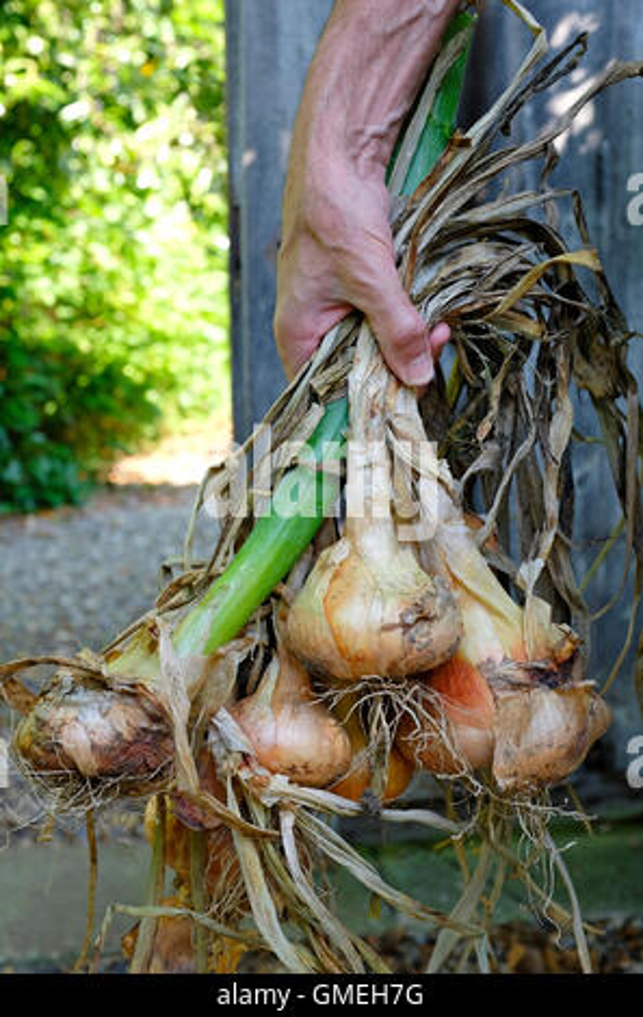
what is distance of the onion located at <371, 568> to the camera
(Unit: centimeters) I'd estimate 91.3 centimeters.
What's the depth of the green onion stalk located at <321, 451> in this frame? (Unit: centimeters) I'd estimate 96.0 centimeters.
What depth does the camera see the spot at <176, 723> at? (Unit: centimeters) Roughly 90.0 centimeters.
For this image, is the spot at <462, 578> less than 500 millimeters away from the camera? No
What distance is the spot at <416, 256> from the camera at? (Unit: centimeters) Maybe 97.9 centimeters.
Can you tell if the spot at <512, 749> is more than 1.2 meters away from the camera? No
